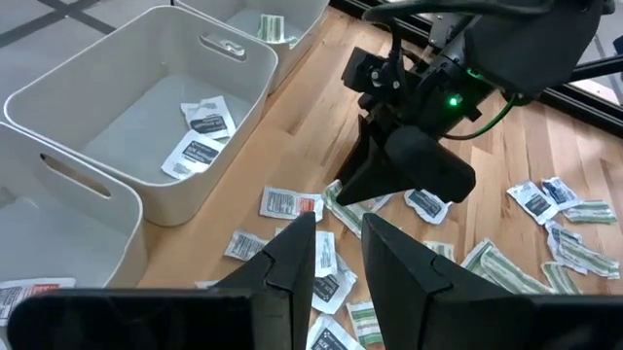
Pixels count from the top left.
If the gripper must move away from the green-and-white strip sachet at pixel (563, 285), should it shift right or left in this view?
left
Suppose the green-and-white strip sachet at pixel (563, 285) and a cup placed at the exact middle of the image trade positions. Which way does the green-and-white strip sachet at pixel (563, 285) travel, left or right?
left
